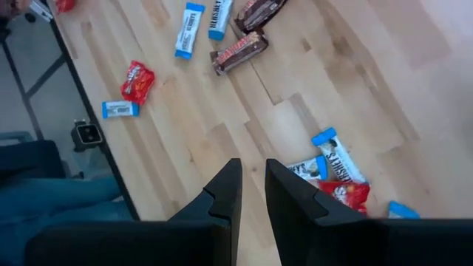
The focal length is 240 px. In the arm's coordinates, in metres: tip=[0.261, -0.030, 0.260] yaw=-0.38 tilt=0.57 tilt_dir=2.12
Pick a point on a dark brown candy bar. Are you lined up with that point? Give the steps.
Dark brown candy bar: at (227, 58)
Where the gripper would land: (326, 139)
Gap right in the image ≈ -0.145 m
Gap up in the image ≈ 0.124 m
Image right, in the arm's axes = (cos(yaw), sin(yaw)) = (cos(-0.38), sin(-0.38)) = (0.929, -0.371)
Image up, in the arm's axes = (-sin(yaw), cos(yaw)) = (0.371, 0.929)
Move = gap right * image right + gap up * image up = -0.145 * (0.929, -0.371) + 0.124 * (0.371, 0.929) = (-0.089, 0.169) m
Target = tip + move = (0.261, -0.030) + (-0.089, 0.169) = (0.172, 0.139) m
Distance to move = sqrt((-0.089)^2 + 0.169^2) = 0.191 m
Lined up (within 0.02 m)? 0.191 >= 0.02, so no
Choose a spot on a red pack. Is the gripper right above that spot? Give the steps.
Red pack: at (135, 89)
Where the gripper would land: (326, 139)
Gap right in the image ≈ -0.335 m
Gap up in the image ≈ 0.087 m
Image right, in the arm's axes = (cos(yaw), sin(yaw)) = (cos(-0.38), sin(-0.38)) = (0.929, -0.371)
Image up, in the arm's axes = (-sin(yaw), cos(yaw)) = (0.371, 0.929)
Move = gap right * image right + gap up * image up = -0.335 * (0.929, -0.371) + 0.087 * (0.371, 0.929) = (-0.279, 0.205) m
Target = tip + move = (0.261, -0.030) + (-0.279, 0.205) = (-0.018, 0.175) m
Distance to move = sqrt((-0.279)^2 + 0.205^2) = 0.346 m
Lined up (within 0.02 m)? 0.346 >= 0.02, so no
